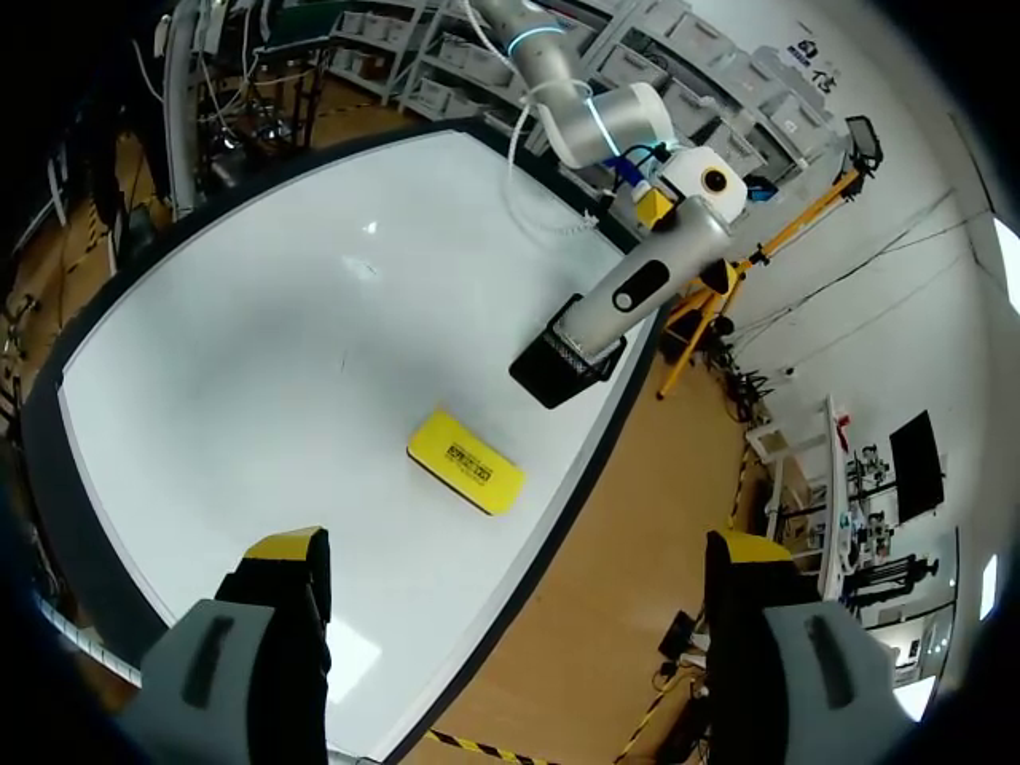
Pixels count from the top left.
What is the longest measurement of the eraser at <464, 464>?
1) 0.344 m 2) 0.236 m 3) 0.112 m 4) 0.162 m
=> 3)
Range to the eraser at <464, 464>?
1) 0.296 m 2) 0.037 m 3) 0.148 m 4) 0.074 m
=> 1)
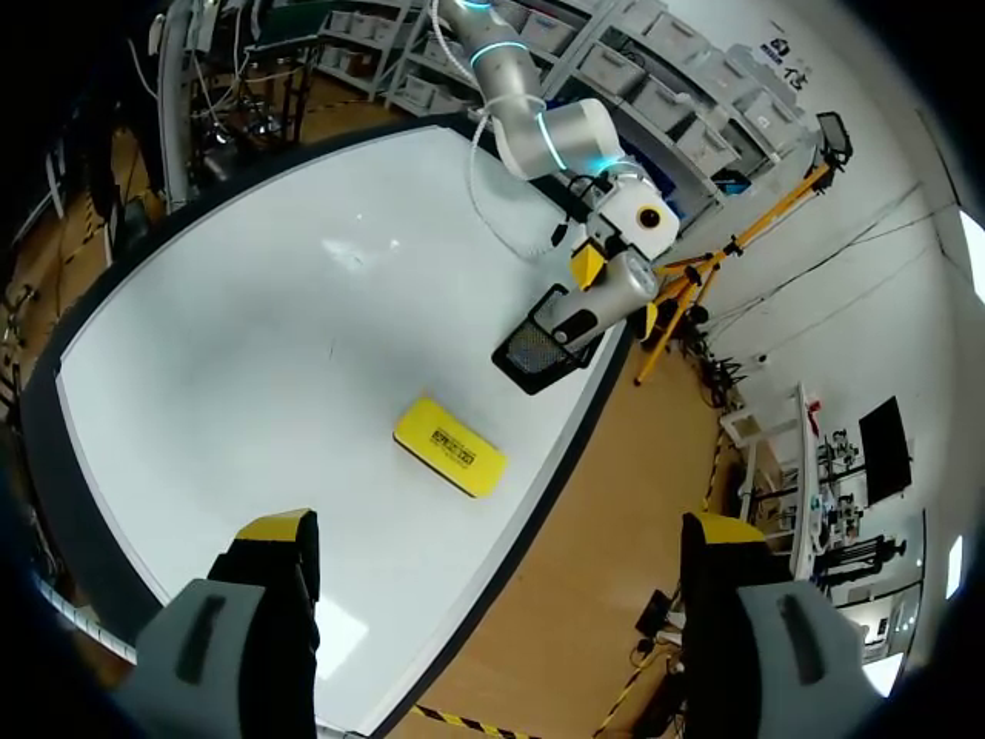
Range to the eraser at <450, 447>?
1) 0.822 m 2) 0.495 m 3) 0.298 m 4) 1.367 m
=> 3)
